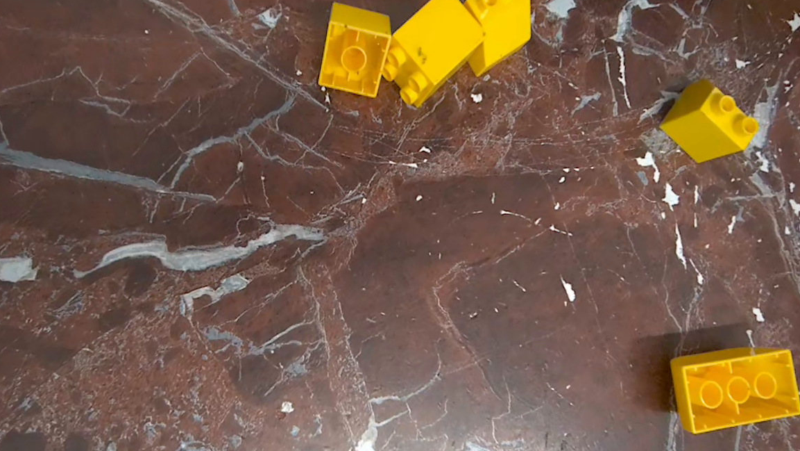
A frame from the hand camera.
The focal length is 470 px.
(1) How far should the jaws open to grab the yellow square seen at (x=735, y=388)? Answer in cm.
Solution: 3.7 centimeters
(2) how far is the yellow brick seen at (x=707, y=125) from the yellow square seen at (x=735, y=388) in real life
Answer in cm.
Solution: 13.2 centimeters
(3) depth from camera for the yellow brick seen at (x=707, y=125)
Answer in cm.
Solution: 25.1 centimeters
